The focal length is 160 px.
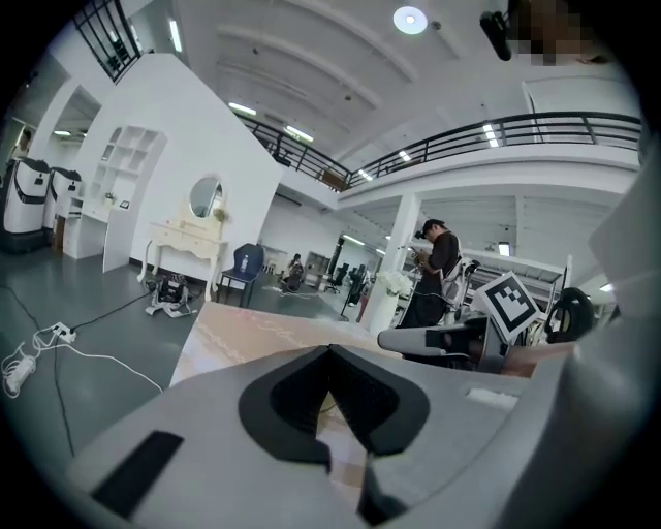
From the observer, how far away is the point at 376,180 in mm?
2792

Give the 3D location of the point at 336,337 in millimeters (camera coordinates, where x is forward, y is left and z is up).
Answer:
(486, -25, -231)

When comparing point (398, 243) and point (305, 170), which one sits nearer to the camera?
point (398, 243)

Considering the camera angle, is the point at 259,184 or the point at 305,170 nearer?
the point at 259,184

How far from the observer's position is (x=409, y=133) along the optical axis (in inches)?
159.72

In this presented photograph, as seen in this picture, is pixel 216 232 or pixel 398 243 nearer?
pixel 216 232

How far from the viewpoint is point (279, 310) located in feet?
7.485

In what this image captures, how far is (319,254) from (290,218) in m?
1.480

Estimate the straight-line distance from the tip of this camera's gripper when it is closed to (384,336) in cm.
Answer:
9.8

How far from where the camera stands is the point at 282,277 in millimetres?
3957

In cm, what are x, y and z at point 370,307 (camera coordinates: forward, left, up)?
(231.3, -63.7, -62.5)

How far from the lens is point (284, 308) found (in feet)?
7.948

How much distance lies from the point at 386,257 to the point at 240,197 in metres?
2.309

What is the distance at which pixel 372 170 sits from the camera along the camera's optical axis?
12.410 ft

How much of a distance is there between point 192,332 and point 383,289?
7.367 ft

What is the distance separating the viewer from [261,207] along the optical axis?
2139 millimetres

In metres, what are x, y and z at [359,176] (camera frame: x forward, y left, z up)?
(3.959, -0.871, 2.520)

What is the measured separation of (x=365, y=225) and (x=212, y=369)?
5.131m

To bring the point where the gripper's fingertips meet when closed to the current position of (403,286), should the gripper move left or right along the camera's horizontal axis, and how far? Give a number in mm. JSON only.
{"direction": "right", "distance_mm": 269}

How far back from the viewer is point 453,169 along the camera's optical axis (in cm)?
154.8

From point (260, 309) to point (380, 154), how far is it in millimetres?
7086

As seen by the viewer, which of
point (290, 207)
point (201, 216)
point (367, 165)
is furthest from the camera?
point (290, 207)

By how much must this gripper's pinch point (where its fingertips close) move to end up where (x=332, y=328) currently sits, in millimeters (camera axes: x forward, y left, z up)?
(436, -5, -170)

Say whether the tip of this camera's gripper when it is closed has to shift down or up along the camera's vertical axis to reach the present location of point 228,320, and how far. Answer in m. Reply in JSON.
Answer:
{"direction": "down", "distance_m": 0.084}

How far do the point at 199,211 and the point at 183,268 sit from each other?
2.717 feet

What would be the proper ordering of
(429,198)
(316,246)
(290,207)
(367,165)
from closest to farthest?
1. (429,198)
2. (367,165)
3. (290,207)
4. (316,246)

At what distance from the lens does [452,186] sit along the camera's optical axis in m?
1.558
